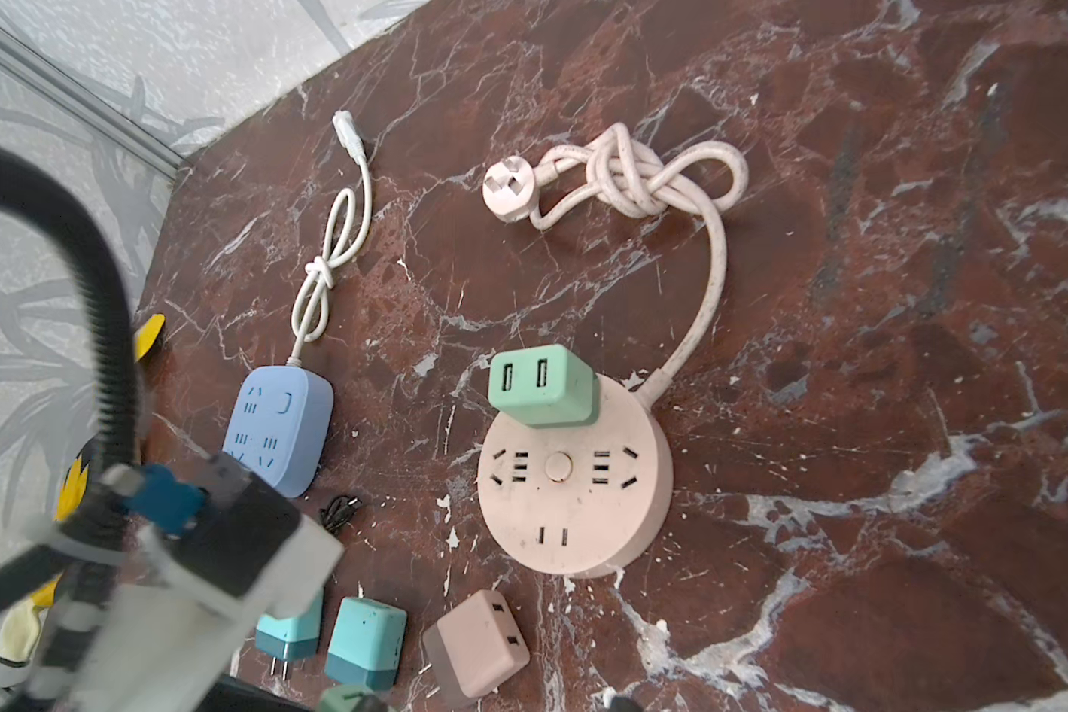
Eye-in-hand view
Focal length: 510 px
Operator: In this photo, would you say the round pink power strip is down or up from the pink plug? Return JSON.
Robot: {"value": "up"}
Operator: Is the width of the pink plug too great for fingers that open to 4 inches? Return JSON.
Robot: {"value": false}
